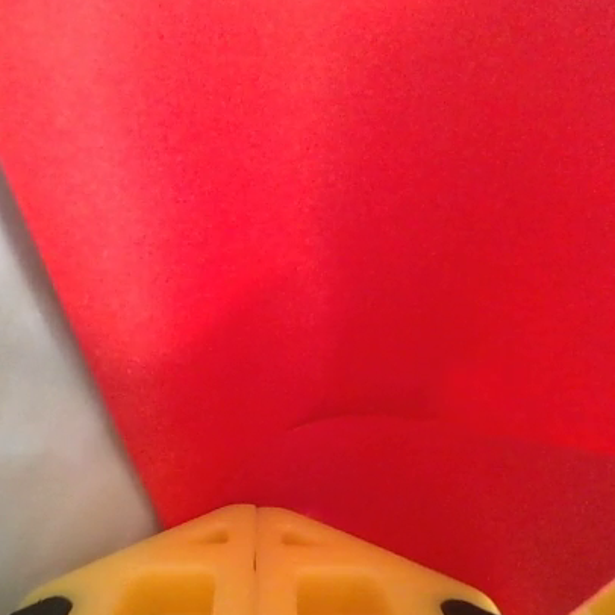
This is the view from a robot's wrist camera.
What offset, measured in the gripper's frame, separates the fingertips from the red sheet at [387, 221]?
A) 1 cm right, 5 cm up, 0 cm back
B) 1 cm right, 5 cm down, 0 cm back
A) 1 cm right, 5 cm up, 0 cm back
